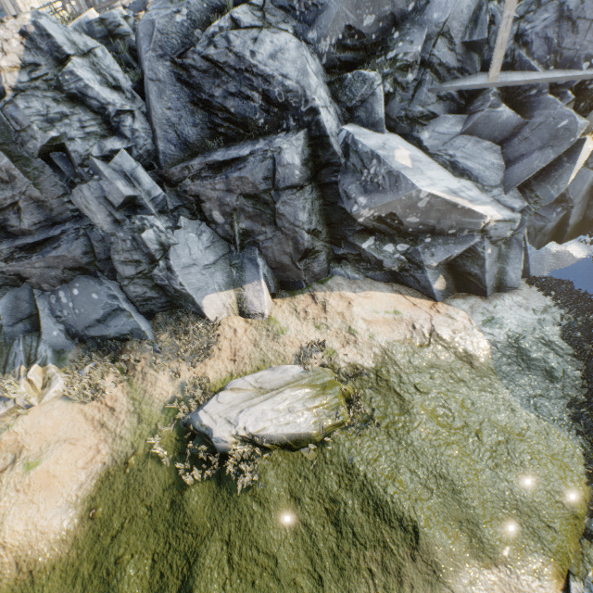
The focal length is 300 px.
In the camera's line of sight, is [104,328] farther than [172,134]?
Yes

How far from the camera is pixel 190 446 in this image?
23.8ft

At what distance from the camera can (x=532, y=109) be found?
9.26 m

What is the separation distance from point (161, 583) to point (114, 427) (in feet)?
11.9

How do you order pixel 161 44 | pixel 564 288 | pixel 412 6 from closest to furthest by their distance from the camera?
1. pixel 161 44
2. pixel 412 6
3. pixel 564 288

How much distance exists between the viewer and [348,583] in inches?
218

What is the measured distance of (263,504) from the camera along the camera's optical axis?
630 centimetres

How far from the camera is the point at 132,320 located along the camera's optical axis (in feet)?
29.9

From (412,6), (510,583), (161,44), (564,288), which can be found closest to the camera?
(510,583)

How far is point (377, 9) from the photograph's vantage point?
8633 millimetres

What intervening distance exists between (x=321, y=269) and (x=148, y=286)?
18.5ft

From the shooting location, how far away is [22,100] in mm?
7289

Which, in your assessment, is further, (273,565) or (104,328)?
(104,328)

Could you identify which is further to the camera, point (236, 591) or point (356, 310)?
point (356, 310)

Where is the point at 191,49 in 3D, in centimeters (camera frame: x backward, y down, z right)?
(-812, -677, -288)

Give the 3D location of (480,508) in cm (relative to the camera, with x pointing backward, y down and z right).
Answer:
(-612, 437, 379)

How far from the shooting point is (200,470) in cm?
693

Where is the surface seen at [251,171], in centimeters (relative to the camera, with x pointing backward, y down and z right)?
(-842, -354, -128)

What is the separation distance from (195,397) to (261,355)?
2.12 m

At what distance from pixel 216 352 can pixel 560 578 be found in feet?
29.3

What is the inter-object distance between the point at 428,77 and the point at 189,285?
10.3 metres

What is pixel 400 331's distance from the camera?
9328mm

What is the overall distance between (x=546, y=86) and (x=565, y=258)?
293 inches
